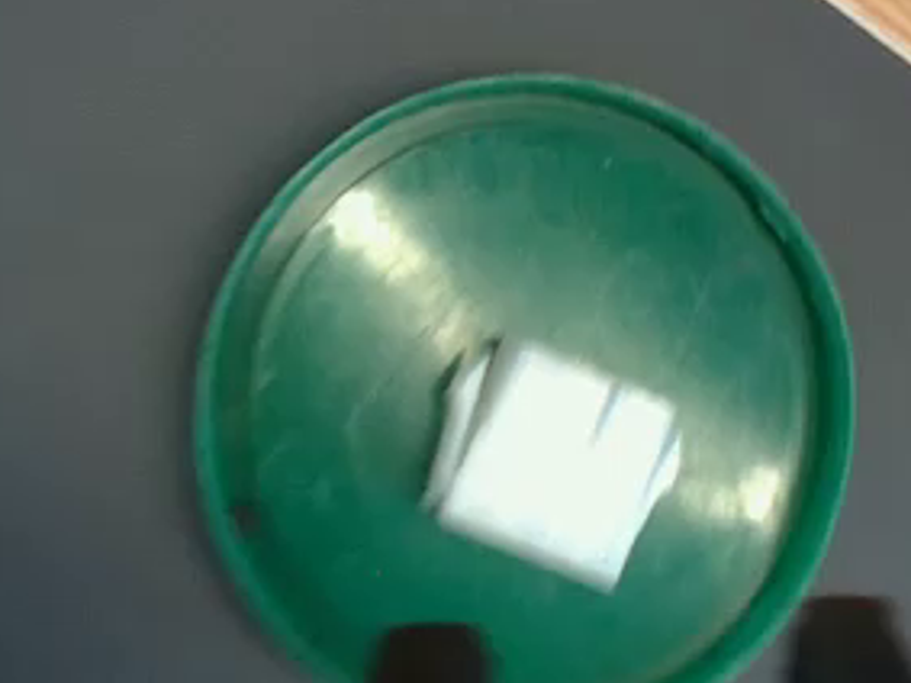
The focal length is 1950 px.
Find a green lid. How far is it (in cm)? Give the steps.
Pixel: (352, 288)
Edge pixels: (216, 294), (839, 511)
Apparent span = √((839 − 216)² + (511 − 294)²) = 660 px
Physical span ≈ 9.0 cm
Depth = focal length × physical span / apparent span = 1950 × 9.0 / 660 = 26.6 cm
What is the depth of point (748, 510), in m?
0.266
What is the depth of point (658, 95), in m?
0.263
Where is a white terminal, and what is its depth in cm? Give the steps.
Pixel: (555, 465)
Edge pixels: (461, 423), (654, 505)
Apparent span = √((654 − 461)² + (505 − 423)²) = 210 px
Physical span ≈ 2.8 cm
Depth = focal length × physical span / apparent span = 1950 × 2.8 / 210 = 26.0 cm
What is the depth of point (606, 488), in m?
0.251
